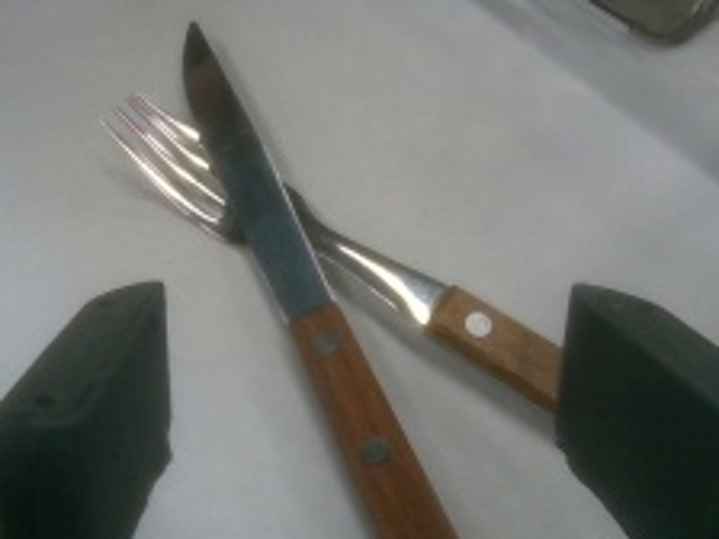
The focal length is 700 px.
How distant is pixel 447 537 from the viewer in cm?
14.1

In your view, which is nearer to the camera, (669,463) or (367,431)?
(669,463)

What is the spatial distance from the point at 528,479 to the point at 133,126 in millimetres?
149

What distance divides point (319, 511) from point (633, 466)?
0.086m

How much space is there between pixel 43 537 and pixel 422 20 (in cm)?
19.7

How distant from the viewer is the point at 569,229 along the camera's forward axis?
186mm

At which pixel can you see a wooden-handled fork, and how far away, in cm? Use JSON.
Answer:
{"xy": [184, 152], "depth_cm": 20.3}

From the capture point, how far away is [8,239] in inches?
7.53

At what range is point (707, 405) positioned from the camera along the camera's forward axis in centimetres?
7.2

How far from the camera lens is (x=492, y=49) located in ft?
0.711

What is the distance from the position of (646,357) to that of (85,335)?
6.6 centimetres

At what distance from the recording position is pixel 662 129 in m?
0.199

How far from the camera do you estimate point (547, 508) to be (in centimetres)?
15.3

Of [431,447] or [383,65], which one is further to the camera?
[383,65]

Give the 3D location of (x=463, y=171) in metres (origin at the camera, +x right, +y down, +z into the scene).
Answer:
(0.028, -0.027, 0.196)

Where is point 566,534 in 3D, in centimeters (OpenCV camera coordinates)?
(4.3, 5.6, 15.0)

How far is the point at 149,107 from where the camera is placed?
8.33 inches

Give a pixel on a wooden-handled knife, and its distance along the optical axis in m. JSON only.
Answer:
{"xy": [329, 332], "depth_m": 0.162}
